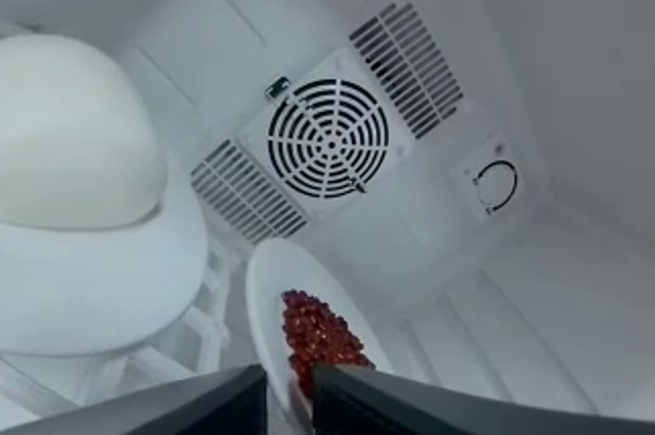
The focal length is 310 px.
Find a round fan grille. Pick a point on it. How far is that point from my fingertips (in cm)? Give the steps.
Where the fingertips would meet: pixel (312, 359), depth: about 11.0 cm
Round fan grille: pixel (326, 141), depth: about 18.9 cm
Ahead = object depth - fingertip depth = 18.9 - 11.0 = 7.9 cm
Right of the fingertips: about 1.4 cm
Down from the fingertips: about -10.2 cm
Total distance = sqrt(ahead^2 + right^2 + down^2) = sqrt(7.9^2 + 1.4^2 + (-10.2)^2) = 13.0 cm
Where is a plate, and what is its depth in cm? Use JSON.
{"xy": [9, 289], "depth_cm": 6.5}
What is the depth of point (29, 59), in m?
0.069
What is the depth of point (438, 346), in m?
0.225
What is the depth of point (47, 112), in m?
0.071
